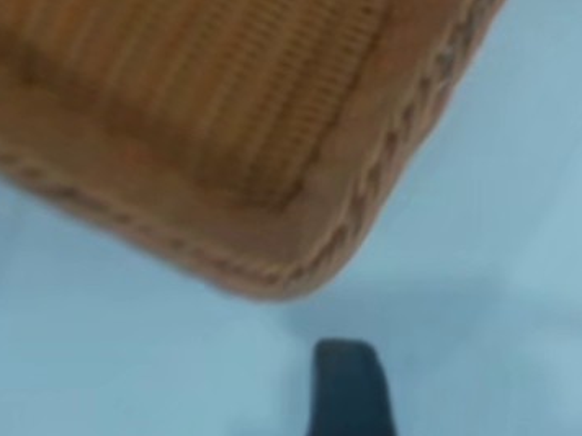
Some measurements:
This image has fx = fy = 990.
Q: How far is the spot at pixel x=196, y=245 from me, looking through this camera? No need to be exact.
A: About 14 in.
Q: Range to the basket at x=107, y=7? No need to be exact.
A: About 17 in.
Q: the depth at the spot at pixel x=492, y=190? No need to be exact.
A: About 18 in.
Q: Judging from the image, how far is the spot at pixel x=267, y=116 from the basket at x=107, y=7? No need to be exact.
A: About 4 in.
Q: From the camera's point of view, is the spot at pixel x=470, y=420 more than 7.1 in away? Write 1 for yes and 0 for no.
A: 1
Q: What distance is there between the spot at pixel x=282, y=67 and the spot at pixel x=492, y=190? No need to be exact.
A: About 4 in.
Q: How far away does the spot at pixel x=17, y=253 sit from the point where this was shot? No need to be exact.
A: About 18 in.
